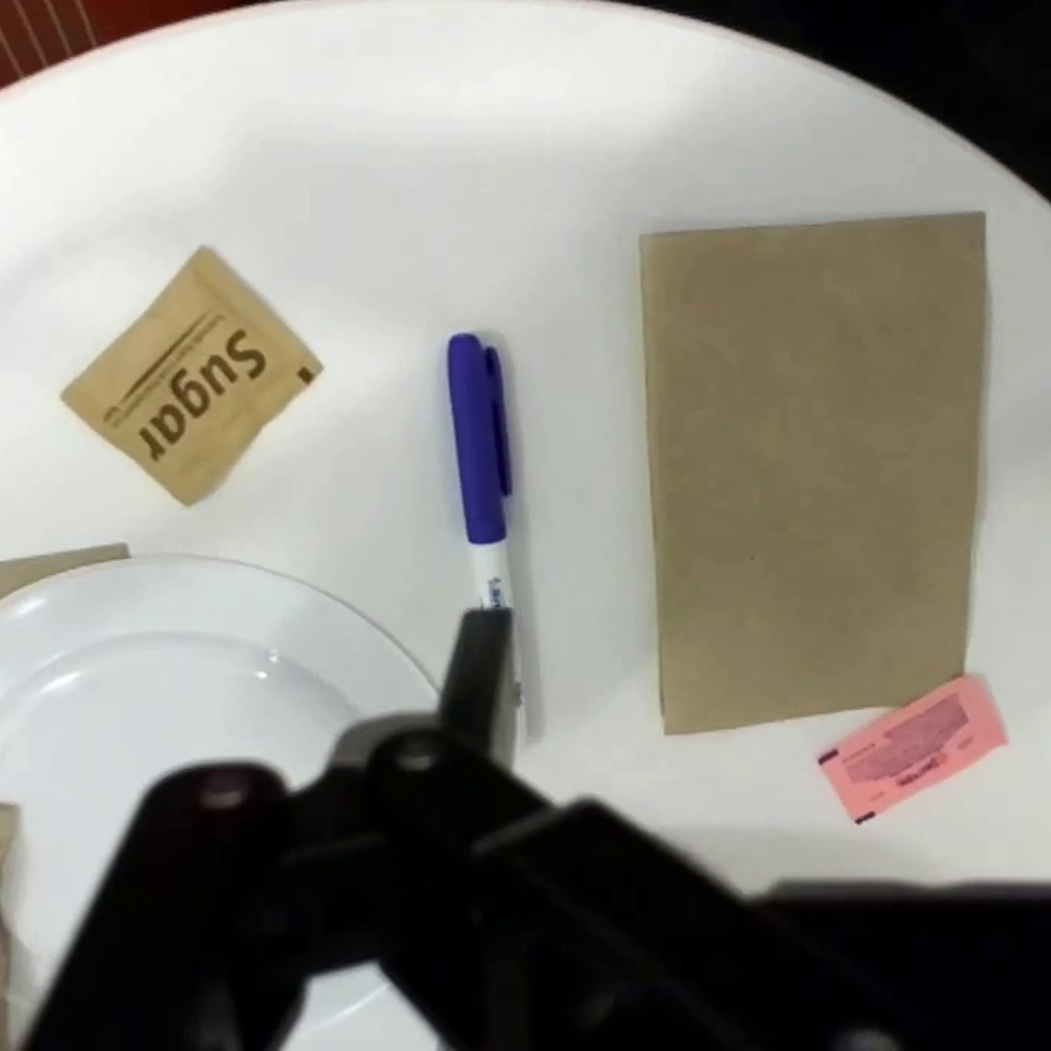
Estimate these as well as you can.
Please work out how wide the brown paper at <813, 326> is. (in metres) About 0.106 metres, judging by the image.
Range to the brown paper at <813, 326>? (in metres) Maybe 0.329 metres.
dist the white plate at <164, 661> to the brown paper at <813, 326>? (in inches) I'd say 9.1 inches.
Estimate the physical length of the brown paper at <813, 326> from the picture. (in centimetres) Probably 16.1 centimetres.
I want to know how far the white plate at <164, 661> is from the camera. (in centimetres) Estimated at 34.2 centimetres.
